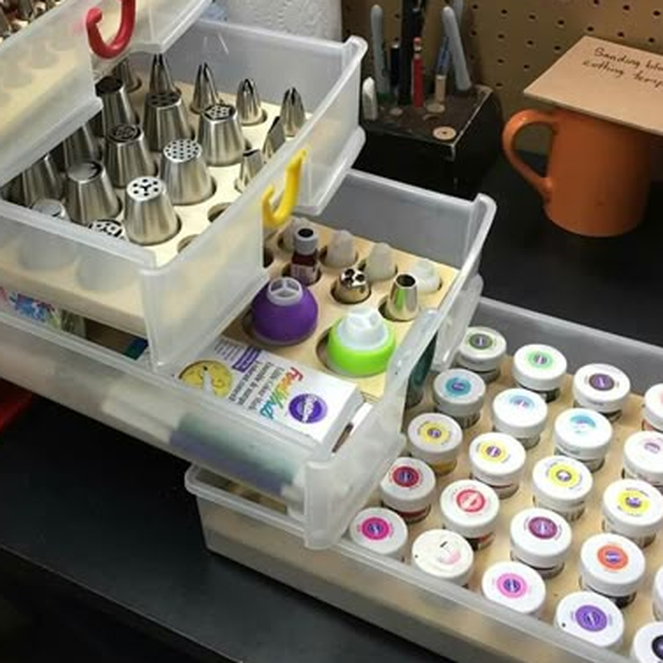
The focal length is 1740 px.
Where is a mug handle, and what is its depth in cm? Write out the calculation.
Position in the image: (514, 155)
Endpoints: (524, 109), (544, 201)
Apparent size = √((544 - 524)² + (201 - 109)²) = 94 px
True size ≈ 7.7 cm
Distance from the camera = focal length · true size / apparent size = 1740 · 7.7 / 94 = 142.5 cm
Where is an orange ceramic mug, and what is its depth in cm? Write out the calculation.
Position in the image: (588, 171)
Endpoints: (510, 118), (644, 210)
Apparent size = √((644 - 510)² + (210 - 118)²) = 163 px
True size ≈ 13.5 cm
Distance from the camera = focal length · true size / apparent size = 1740 · 13.5 / 163 = 144.1 cm
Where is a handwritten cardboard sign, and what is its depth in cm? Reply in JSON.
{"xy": [628, 87], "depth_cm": 142.3}
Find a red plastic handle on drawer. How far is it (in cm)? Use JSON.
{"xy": [123, 21], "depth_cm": 121.2}
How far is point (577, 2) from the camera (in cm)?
147.9
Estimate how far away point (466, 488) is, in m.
1.236
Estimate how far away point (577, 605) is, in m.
1.168
